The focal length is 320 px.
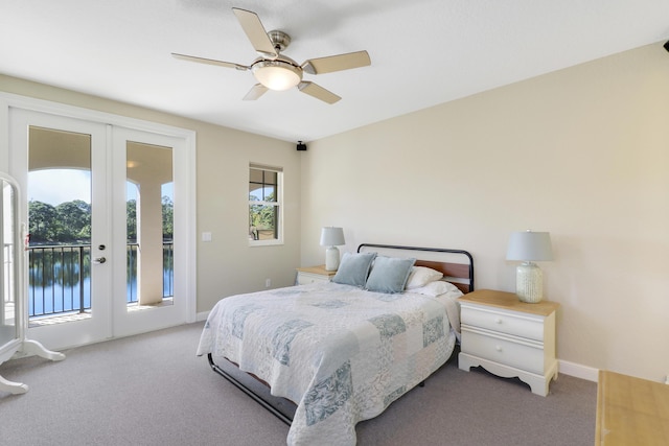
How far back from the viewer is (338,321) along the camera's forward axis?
225 centimetres

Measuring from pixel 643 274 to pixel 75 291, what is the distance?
17.3 feet

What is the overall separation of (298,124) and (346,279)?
2.24 m

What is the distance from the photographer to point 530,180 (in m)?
2.99

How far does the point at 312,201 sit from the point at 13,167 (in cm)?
350

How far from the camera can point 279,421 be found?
2.13 metres

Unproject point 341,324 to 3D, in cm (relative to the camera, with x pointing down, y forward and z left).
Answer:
(70, 217, -5)

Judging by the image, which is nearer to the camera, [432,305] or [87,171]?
[432,305]

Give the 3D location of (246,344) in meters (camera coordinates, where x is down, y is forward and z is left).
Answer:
(0.90, 2.34, 0.66)

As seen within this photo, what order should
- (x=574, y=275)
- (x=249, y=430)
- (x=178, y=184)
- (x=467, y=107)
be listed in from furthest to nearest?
1. (x=178, y=184)
2. (x=467, y=107)
3. (x=574, y=275)
4. (x=249, y=430)

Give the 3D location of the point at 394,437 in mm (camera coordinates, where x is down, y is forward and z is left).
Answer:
(1342, 1977, -376)

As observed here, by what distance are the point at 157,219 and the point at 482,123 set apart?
12.8 feet

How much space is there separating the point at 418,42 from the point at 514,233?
5.77ft

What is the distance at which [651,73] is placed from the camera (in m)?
2.45

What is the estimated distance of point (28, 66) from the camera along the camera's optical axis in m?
2.76

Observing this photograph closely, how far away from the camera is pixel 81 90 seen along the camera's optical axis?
3270 millimetres

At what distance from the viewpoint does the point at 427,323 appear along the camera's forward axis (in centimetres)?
263

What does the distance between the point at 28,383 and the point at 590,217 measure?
16.0 ft

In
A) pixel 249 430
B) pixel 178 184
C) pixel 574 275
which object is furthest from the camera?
pixel 178 184

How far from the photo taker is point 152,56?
259cm

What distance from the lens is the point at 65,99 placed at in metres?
3.24

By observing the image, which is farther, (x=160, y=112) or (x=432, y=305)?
(x=160, y=112)

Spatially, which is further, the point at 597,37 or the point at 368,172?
the point at 368,172
